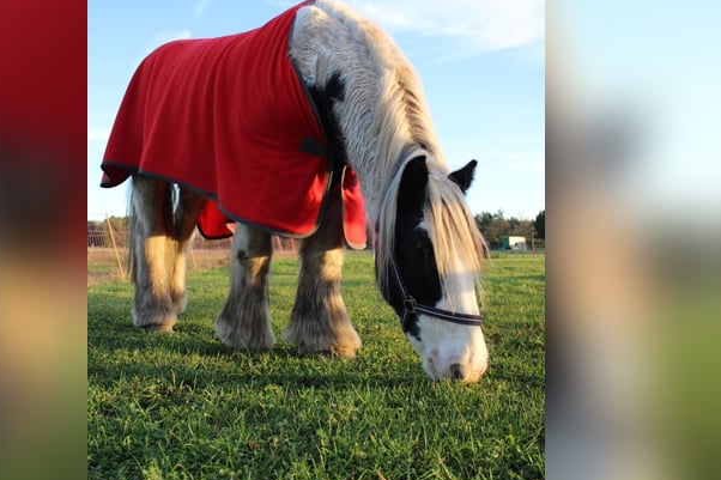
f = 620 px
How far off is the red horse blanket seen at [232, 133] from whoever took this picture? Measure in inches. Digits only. 97.2
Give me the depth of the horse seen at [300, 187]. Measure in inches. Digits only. 93.5
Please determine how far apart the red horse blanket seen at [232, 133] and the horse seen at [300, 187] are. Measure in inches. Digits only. 14.1
